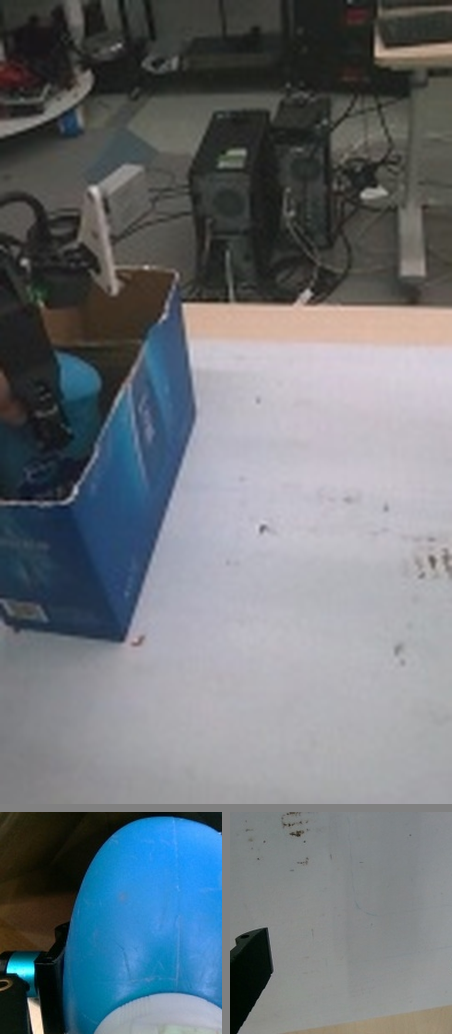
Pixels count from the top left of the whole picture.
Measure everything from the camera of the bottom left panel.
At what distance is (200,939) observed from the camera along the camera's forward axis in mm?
70

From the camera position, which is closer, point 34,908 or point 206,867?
point 206,867

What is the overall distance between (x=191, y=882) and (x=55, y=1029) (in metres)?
0.067

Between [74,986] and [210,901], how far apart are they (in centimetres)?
4.9

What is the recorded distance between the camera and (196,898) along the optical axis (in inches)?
2.88

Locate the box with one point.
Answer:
(17,852)

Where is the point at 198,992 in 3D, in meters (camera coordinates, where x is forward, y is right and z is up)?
(0.066, 0.024, -0.019)

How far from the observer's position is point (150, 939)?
71mm

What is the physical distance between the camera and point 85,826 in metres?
0.230

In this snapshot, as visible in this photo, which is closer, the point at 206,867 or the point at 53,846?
the point at 206,867

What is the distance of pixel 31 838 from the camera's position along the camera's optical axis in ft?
0.431

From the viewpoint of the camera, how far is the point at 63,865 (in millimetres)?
243

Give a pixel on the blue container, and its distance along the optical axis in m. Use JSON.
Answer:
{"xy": [166, 911], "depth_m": 0.072}

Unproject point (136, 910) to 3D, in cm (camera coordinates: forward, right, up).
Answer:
(7.4, 0.8, 0.4)

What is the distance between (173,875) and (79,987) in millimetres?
44

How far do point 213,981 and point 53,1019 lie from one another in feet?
0.178

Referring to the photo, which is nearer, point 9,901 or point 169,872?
point 169,872

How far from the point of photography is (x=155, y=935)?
0.232 ft

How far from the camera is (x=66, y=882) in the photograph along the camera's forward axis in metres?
0.235
